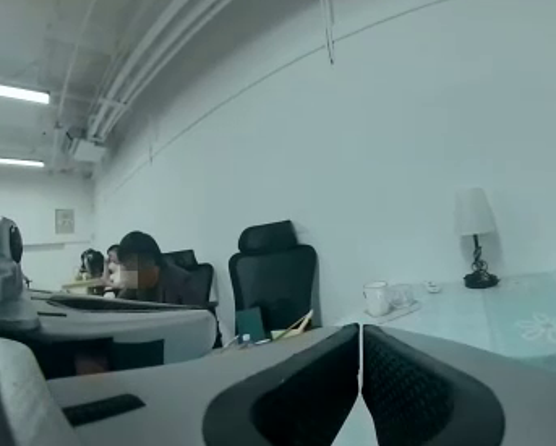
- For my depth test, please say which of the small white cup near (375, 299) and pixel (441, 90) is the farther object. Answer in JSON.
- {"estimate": "pixel (441, 90)"}
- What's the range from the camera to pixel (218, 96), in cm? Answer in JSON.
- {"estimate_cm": 194.1}
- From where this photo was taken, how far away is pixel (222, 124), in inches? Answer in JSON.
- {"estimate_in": 73.8}
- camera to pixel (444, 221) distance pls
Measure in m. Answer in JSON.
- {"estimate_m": 0.848}
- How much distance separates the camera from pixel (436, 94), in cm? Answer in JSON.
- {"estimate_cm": 83.9}
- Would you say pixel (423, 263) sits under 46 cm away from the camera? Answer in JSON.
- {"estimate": false}
